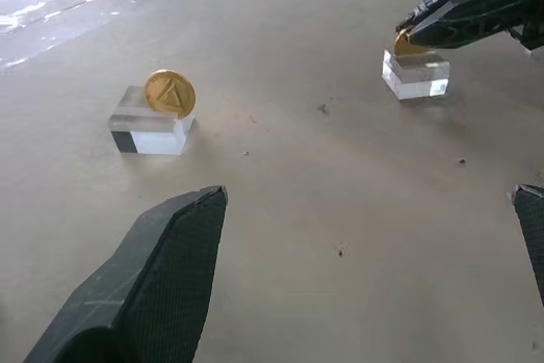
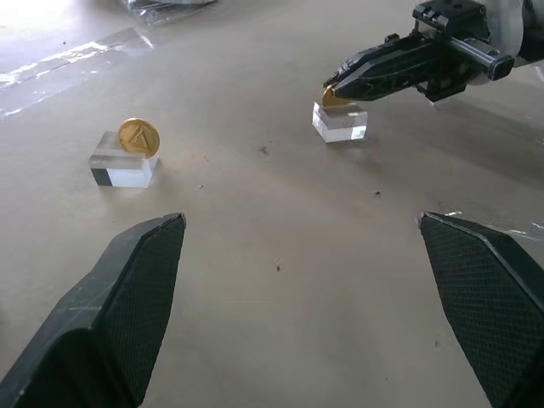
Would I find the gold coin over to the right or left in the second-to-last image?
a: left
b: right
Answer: a: left
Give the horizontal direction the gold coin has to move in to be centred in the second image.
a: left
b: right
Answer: b: right
